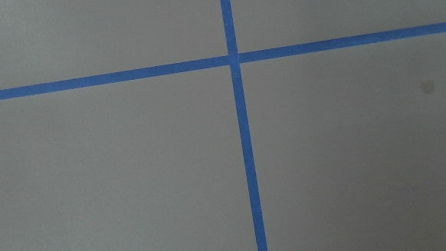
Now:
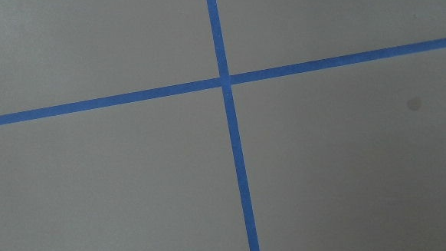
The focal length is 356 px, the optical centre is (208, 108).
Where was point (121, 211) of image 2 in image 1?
[123, 191]
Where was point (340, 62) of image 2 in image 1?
[353, 42]
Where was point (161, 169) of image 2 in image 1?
[165, 149]
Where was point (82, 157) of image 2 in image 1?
[84, 135]
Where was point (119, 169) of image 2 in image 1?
[122, 148]
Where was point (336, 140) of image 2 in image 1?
[347, 122]
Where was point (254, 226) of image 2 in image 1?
[260, 208]
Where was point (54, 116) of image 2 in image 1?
[55, 91]
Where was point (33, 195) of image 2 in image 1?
[32, 173]
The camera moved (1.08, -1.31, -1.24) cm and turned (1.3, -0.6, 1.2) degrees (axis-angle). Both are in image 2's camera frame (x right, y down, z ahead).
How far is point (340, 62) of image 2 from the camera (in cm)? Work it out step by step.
Match in image 1: (353, 42)
Lens distortion: small
Corrected for the turn = (353, 42) rotated by (-1.3, 0.6, -1.2) degrees = (355, 47)
Parallax in x = 355 − 340 = 15 px
Pixels from centre = 355 − 208 = 147 px
Depth = (focal length × move right − pixels from centre × move ahead) ÷ parallax = (356 × 1.08 − 147 × (-1.24)) ÷ 15 = (384.48 − (-182.28)) ÷ 15 = 566.76 ÷ 15 = 37.8 cm
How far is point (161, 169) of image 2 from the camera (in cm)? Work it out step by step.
Match in image 1: (165, 149)
Lens distortion: small
Corrected for the turn = (165, 149) rotated by (-1.3, 0.6, -1.2) degrees = (170, 158)
Parallax in y = 158 − 169 = -11 px
Pixels from centre = 158 − 108 = 50 px
Depth = (focal length × move down − pixels from centre × move ahead) ÷ parallax = (356 × (-1.31) − 50 × (-1.24)) ÷ (-11) = (-466.36 − (-62)) ÷ (-11) = -404.36 ÷ (-11) = 36.8 cm
